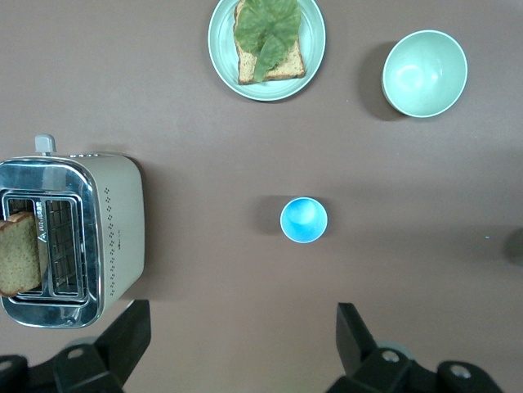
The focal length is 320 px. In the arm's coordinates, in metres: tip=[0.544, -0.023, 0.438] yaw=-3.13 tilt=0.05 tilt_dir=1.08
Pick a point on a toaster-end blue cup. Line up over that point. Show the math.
Toaster-end blue cup: pixel (305, 219)
Going straight down, the gripper lands at: (264, 202)
Gap right in the image ≈ 0.078 m
Gap up in the image ≈ -0.033 m
Image right, in the arm's axes = (cos(yaw), sin(yaw)) = (cos(-3.13), sin(-3.13)) = (-1.000, -0.012)
Image up, in the arm's axes = (-sin(yaw), cos(yaw)) = (0.012, -1.000)
Move = gap right × image right + gap up × image up = 0.078 × (-1.000, -0.012) + (-0.033) × (0.012, -1.000) = (-0.078, 0.032) m
Target = tip + move = (0.544, -0.023) + (-0.078, 0.032) = (0.466, 0.009) m
Length of the move = √((-0.078)² + 0.032²) = 0.084 m
Already lined up (within 0.02 m)? 0.084 ≥ 0.02, so no
